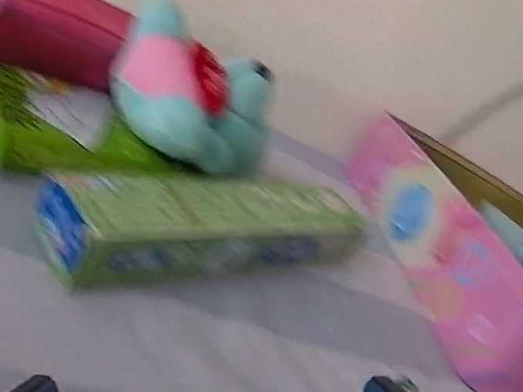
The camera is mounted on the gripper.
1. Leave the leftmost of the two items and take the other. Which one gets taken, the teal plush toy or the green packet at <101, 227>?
the teal plush toy
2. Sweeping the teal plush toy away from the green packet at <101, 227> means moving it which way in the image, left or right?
right
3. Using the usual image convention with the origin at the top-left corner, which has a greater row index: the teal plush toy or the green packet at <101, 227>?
the green packet
